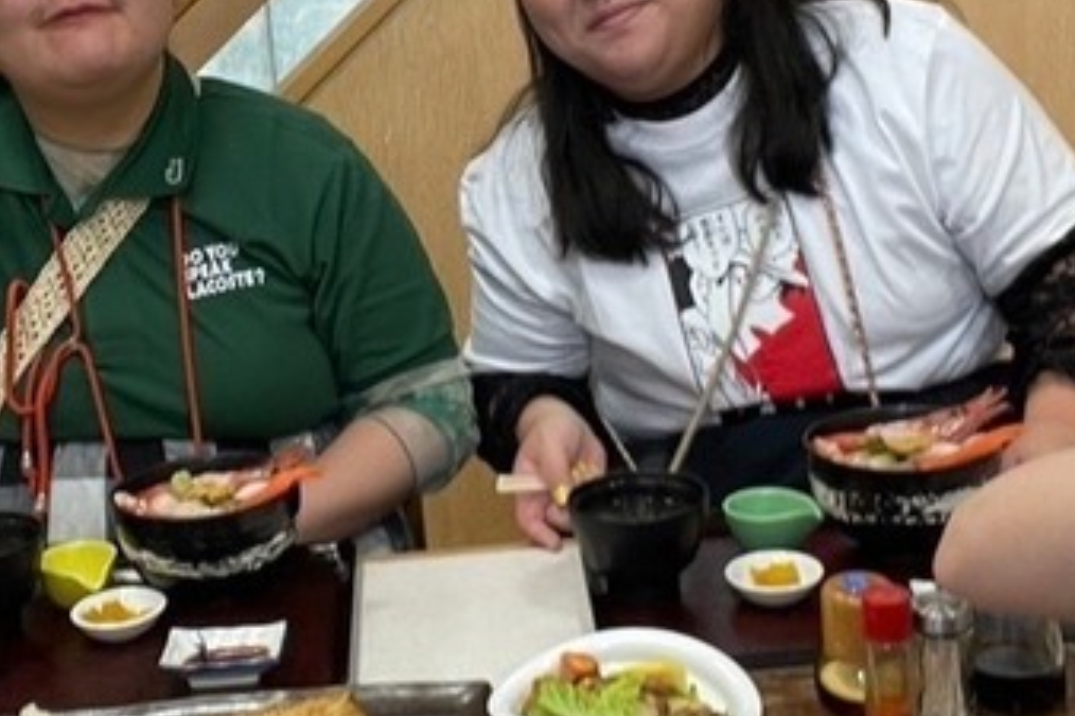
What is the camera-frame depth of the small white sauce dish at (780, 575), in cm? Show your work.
Edges: (723, 573), (825, 573)
Real span across the view ≈ 9.2 cm
Span in the image = 825 − 723 = 102 px
Focal length ≈ 1820 px
Depth = focal length × real span / span in the image = 1820 × 9.2 / 102 = 164.2 cm
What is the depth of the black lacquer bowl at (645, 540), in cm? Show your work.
Edges: (568, 522), (707, 522)
Real span across the view ≈ 12.5 cm
Span in the image = 707 − 568 = 139 px
Depth = focal length × real span / span in the image = 1820 × 12.5 / 139 = 163.7 cm
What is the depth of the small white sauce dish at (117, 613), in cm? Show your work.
Edges: (68, 617), (167, 605)
Real span across the view ≈ 9.3 cm
Span in the image = √((167 − 68)² + (617 − 605)²) = 100 px
Depth = focal length × real span / span in the image = 1820 × 9.3 / 100 = 169.3 cm
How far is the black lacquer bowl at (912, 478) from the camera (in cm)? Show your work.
Edges: (808, 465), (1019, 431)
Real span across the view ≈ 19.4 cm
Span in the image = √((1019 − 808)² + (465 − 431)²) = 214 px
Depth = focal length × real span / span in the image = 1820 × 19.4 / 214 = 165.0 cm
